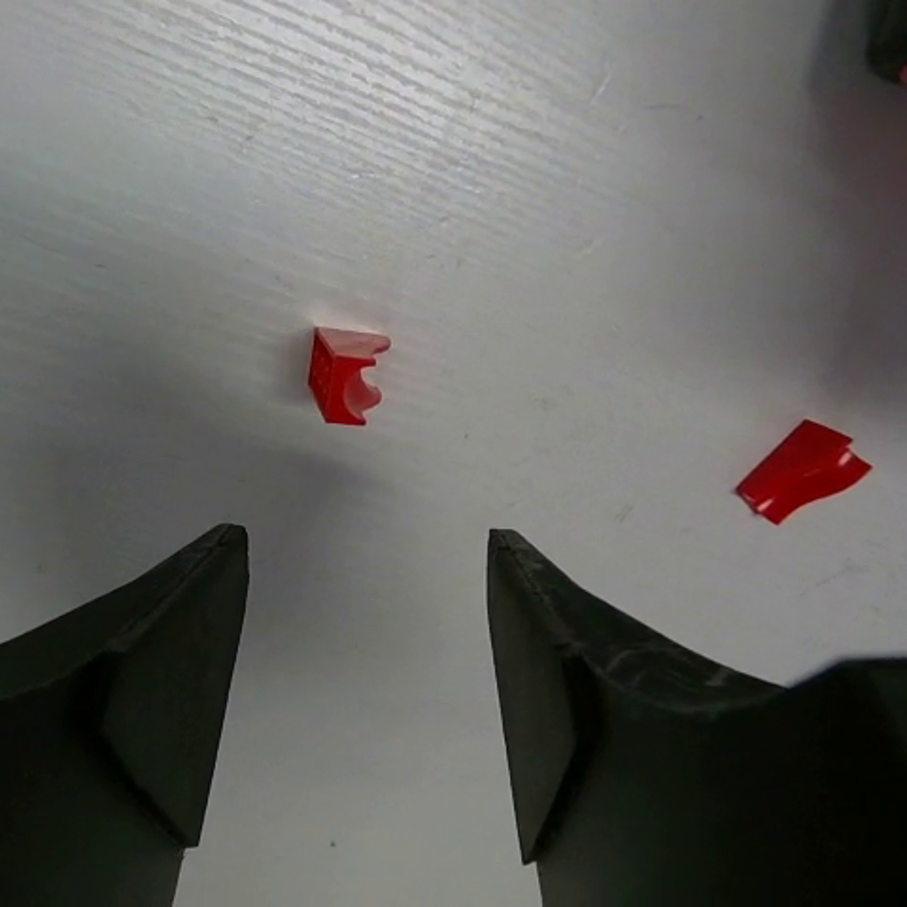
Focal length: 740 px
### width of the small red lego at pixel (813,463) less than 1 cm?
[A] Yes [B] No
[B] No

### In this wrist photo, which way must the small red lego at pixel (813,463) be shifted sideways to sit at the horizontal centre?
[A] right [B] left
[B] left

